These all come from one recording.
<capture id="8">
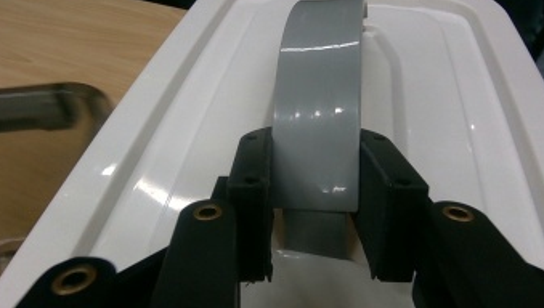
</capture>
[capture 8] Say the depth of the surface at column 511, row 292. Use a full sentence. Seen from the camera, the surface at column 511, row 292 lies at a depth of 50 mm.
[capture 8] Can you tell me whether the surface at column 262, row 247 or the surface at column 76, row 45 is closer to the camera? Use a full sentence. Between the surface at column 262, row 247 and the surface at column 76, row 45, the one that comes first in depth is the surface at column 262, row 247.
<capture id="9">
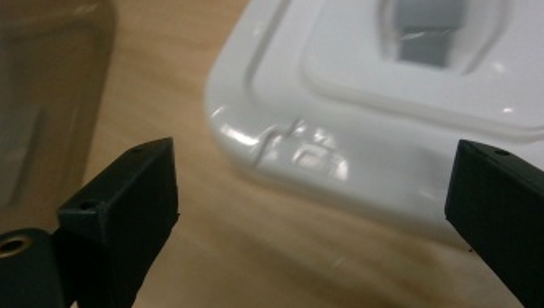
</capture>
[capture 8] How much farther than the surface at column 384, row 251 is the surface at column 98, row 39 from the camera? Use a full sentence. The distance from the camera to the surface at column 98, row 39 exceeds that to the surface at column 384, row 251 by 397 mm.
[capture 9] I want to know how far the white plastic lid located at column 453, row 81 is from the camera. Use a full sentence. Measured from the camera, the white plastic lid located at column 453, row 81 is 132 mm away.
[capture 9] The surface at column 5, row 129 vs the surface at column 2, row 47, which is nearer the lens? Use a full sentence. Between the surface at column 5, row 129 and the surface at column 2, row 47, the lens is nearest to the surface at column 5, row 129.
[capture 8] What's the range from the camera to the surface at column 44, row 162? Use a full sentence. The surface at column 44, row 162 has a depth from the camera of 329 mm.
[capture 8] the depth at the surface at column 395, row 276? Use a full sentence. Measured from the camera, the surface at column 395, row 276 is 80 mm away.
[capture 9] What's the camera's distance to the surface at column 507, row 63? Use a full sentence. The camera sees the surface at column 507, row 63 at a depth of 138 mm.
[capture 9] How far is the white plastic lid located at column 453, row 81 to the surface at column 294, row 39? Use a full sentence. The real-world distance between the white plastic lid located at column 453, row 81 and the surface at column 294, row 39 is approximately 67 mm.
